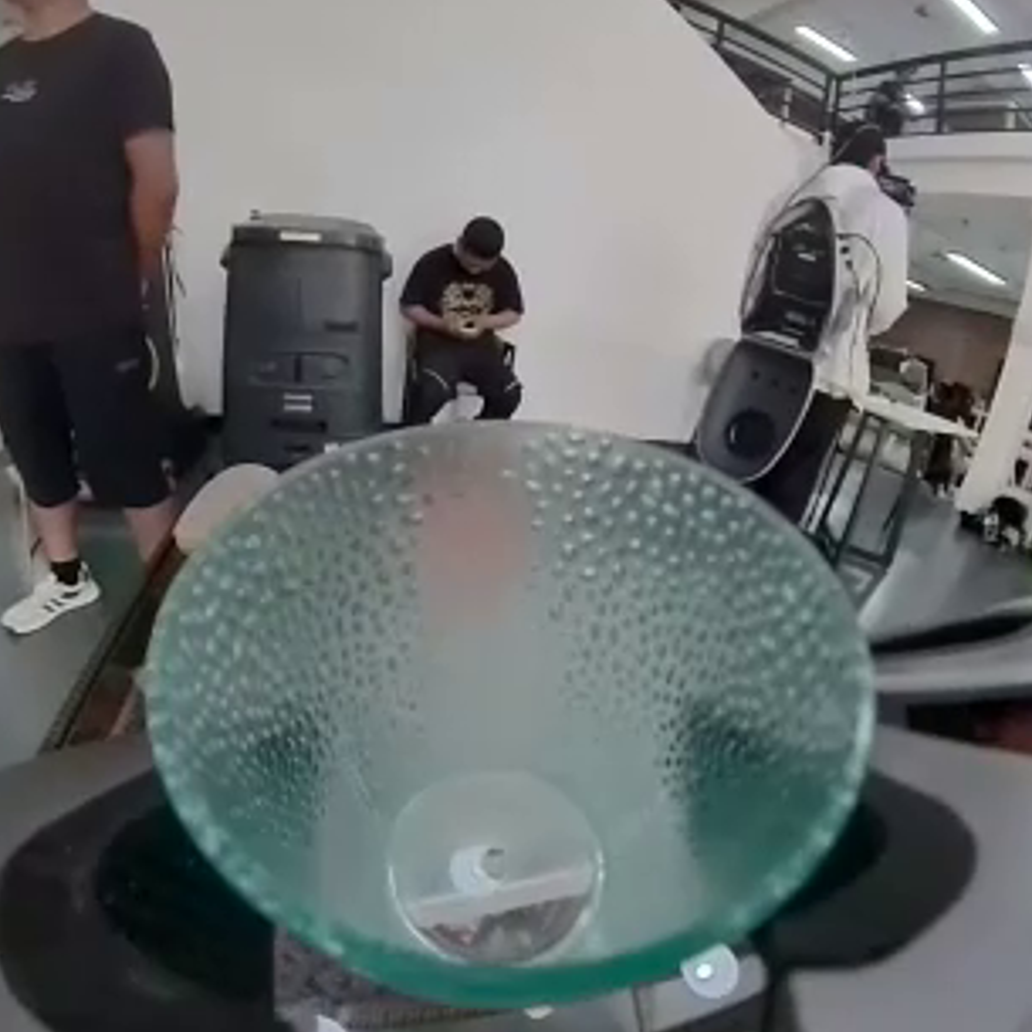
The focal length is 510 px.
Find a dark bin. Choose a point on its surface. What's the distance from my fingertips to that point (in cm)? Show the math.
Where the fingertips would meet: pixel (518, 700), depth ≈ 11.0 cm
Dark bin: pixel (299, 329), depth ≈ 164.5 cm
Ahead = object depth - fingertip depth = 164.5 - 11.0 = 153.5 cm
Right of the fingertips ≈ -63.1 cm
Down from the fingertips ≈ -51.4 cm
Distance = √(ahead² + right² + down²) = √(153.5² + (-63.1)² + (-51.4)²) = 173.7 cm
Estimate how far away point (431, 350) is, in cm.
216.0
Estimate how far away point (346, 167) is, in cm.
204.8
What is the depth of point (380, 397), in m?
1.98
